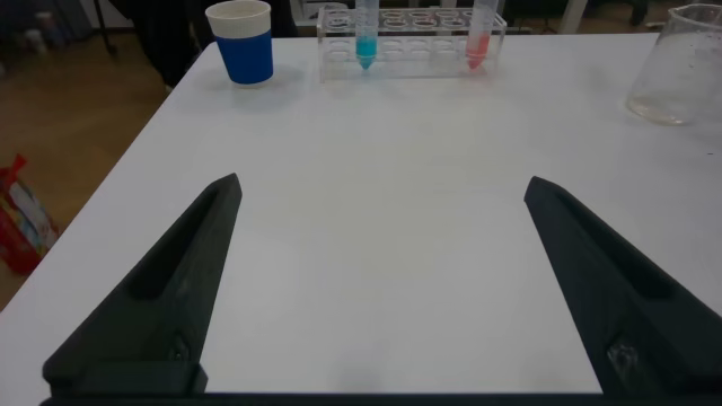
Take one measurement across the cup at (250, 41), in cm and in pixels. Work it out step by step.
Real span ≈ 6.4 cm
Opposite edges: (217, 43), (271, 40)
Span in pixels = √((271 − 217)² + (43 − 40)²) = 54 px
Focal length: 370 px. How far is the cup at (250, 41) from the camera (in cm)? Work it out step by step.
Distance = focal length × real span / span in pixels = 370 × 6.4 / 54 = 43.9 cm
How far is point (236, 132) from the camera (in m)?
0.406
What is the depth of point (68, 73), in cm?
223.6
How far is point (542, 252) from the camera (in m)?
0.282
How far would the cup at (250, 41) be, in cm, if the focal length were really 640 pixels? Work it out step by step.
Distance = focal length × real span / span in pixels = 640 × 6.4 / 54 = 75.9 cm
